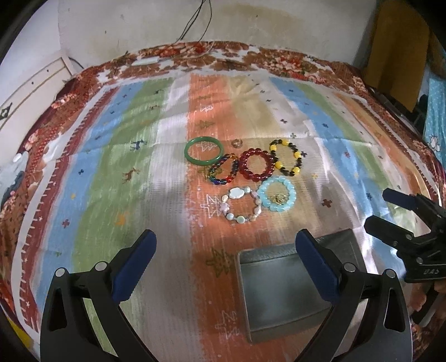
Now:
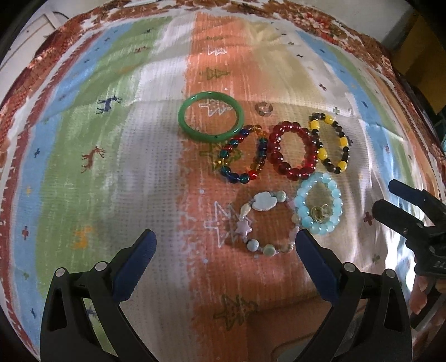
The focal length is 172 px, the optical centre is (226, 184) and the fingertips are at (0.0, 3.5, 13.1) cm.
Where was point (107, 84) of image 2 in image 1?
[134, 131]
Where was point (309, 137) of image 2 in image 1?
[268, 155]
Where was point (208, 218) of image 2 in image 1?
[202, 202]
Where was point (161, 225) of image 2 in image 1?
[175, 205]
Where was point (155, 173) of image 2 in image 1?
[172, 181]
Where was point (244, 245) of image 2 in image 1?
[224, 217]
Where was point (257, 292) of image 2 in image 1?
[236, 248]
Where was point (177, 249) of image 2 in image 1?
[184, 217]
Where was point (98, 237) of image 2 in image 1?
[133, 217]
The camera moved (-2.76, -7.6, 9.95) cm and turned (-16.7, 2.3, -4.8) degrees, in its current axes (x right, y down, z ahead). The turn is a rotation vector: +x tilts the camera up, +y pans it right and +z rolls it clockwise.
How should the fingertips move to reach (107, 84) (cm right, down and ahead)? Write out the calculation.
Same point in image 1: (134, 131)
Lens distortion: too large to triangulate
Depth by eye ≈ 17.5 cm
Right of the camera ≈ -17.5 cm
Down from the camera ≈ -14.7 cm
Offset = (right, down, depth) - fingertips = (-17.5, -14.7, 17.5) - (0.0, 3.5, 13.1) = (-17.5, -18.2, 4.4) cm
If I closed now, would that point be between the fingertips? no
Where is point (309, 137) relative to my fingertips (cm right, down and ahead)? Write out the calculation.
Same point in image 1: (268, 155)
Lens distortion: too large to triangulate
Depth by eye ≈ 18.9 cm
Right of the camera ≈ 10.3 cm
Down from the camera ≈ -5.8 cm
Offset = (right, down, depth) - fingertips = (10.3, -5.8, 18.9) - (0.0, 3.5, 13.1) = (10.3, -9.3, 5.8) cm
If I closed now, would that point be between the fingertips? no
